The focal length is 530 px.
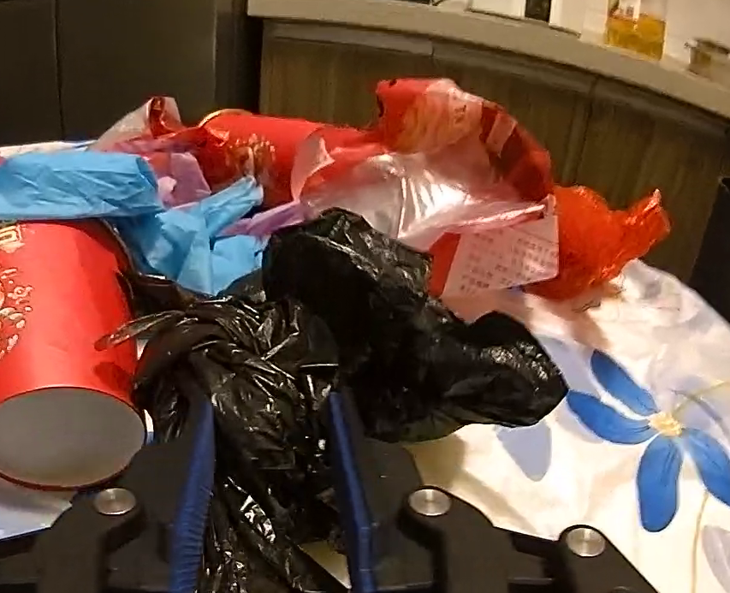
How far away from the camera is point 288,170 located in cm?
25.9

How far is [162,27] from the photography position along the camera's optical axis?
30.16 inches

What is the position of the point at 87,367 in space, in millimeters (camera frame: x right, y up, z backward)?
(-70, -19, -119)

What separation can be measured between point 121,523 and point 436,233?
0.152 m

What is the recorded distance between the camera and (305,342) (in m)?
0.133

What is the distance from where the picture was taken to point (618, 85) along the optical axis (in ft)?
2.619

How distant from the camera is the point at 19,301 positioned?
122 millimetres

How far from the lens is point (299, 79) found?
90.8 centimetres

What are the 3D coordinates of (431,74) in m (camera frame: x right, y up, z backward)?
(0.129, 0.386, -0.862)

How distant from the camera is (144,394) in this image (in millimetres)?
125

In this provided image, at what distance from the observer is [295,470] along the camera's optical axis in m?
0.112

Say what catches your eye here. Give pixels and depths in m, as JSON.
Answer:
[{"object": "black plastic bag", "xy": [279, 418], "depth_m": 0.114}, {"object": "red cup", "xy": [48, 332], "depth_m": 0.119}, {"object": "blurry label", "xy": [506, 259], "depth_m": 0.206}]

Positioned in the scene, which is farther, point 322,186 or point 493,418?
point 322,186

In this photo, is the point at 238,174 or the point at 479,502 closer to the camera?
the point at 479,502

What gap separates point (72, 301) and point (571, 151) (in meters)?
0.915

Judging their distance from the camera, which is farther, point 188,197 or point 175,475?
point 188,197

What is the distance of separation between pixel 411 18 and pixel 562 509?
2.752 ft

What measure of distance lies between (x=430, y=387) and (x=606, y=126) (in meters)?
0.870
